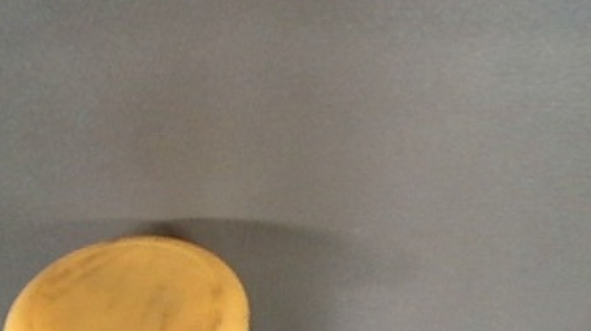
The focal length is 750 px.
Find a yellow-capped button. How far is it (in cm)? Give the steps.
Pixel: (126, 326)
Edge pixels: (4, 328), (247, 328)
Size in the image = 247 - 4 = 243 px
Physical size ≈ 3.8 cm
Depth = focal length × physical size / size in the image = 750 × 3.8 / 243 = 11.7 cm
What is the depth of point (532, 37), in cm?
12.0
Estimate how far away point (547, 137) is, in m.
0.128
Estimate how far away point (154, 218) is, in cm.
13.9
